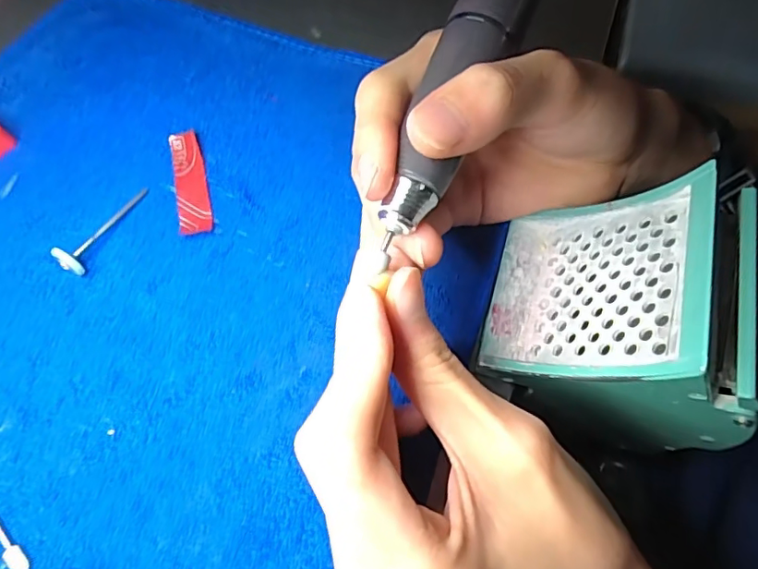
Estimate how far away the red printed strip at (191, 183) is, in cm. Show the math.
Opposite edges: (185, 131), (197, 234)
Physical size ≈ 4.8 cm
Apparent size = √((197 − 185)² + (234 − 131)²) = 104 px
Focal length ≈ 530 px
Distance = focal length × physical size / apparent size = 530 × 4.8 / 104 = 24.5 cm
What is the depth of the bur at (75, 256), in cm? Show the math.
Opposite edges: (50, 255), (147, 192)
Physical size ≈ 5.0 cm
Apparent size = √((147 − 50)² + (255 − 192)²) = 116 px
Distance = focal length × physical size / apparent size = 530 × 5.0 / 116 = 22.8 cm
